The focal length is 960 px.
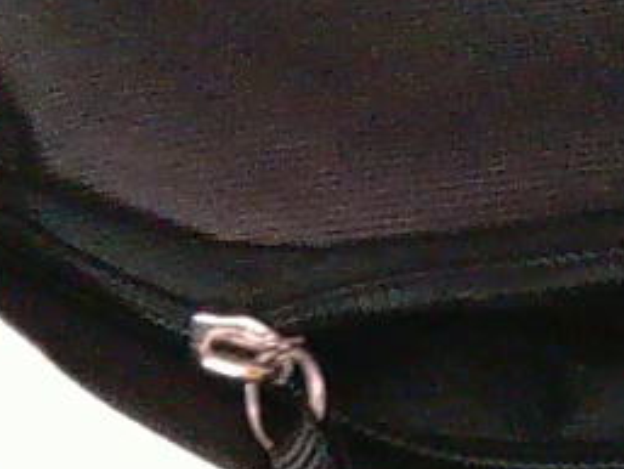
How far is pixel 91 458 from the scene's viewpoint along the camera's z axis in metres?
0.242

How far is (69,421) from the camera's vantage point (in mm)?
242

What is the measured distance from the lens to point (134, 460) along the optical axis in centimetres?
23.7

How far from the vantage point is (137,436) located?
0.772 feet

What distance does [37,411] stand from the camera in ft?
0.804
